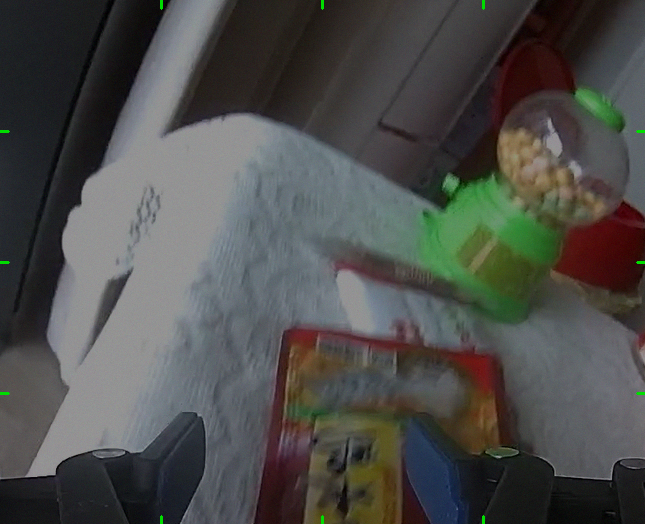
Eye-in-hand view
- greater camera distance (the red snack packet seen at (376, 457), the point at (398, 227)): the point at (398, 227)
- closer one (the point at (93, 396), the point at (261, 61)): the point at (93, 396)
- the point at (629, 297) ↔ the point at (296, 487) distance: 0.68 m
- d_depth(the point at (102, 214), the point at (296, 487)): 0.33 m
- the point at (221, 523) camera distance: 0.17 m
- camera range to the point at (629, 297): 0.73 m
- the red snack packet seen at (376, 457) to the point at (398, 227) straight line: 0.22 m
